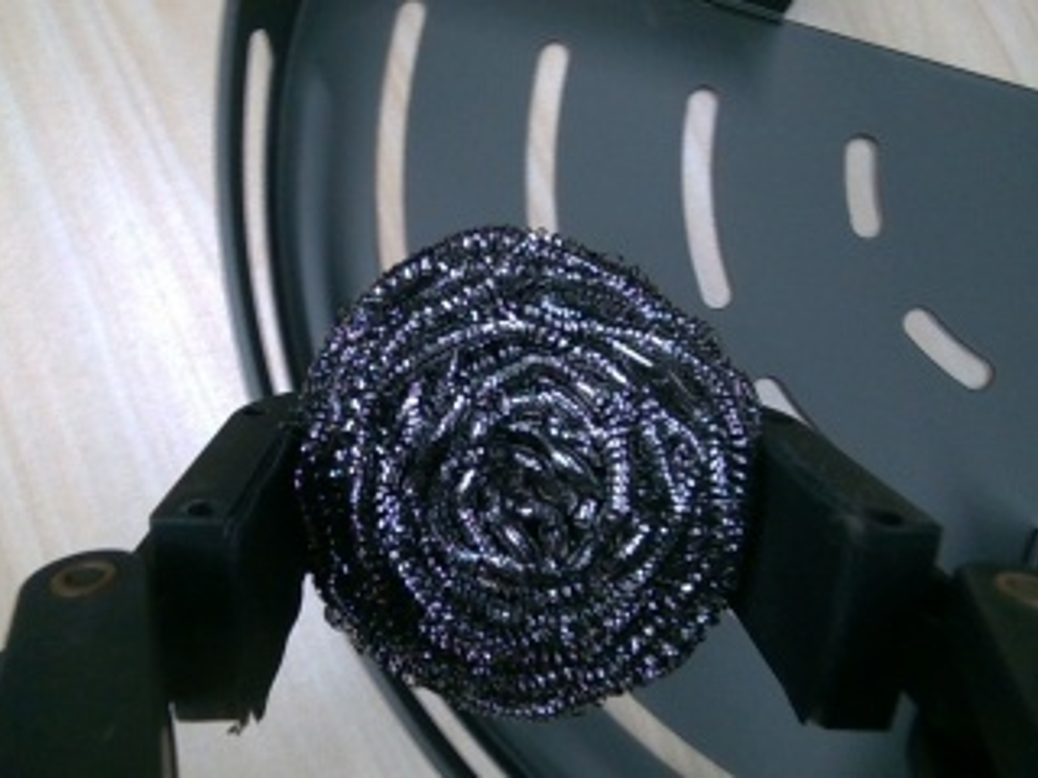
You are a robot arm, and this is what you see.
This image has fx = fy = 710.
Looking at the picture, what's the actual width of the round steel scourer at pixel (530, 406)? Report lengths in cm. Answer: 4.5
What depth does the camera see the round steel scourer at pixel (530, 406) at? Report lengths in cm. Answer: 6.6
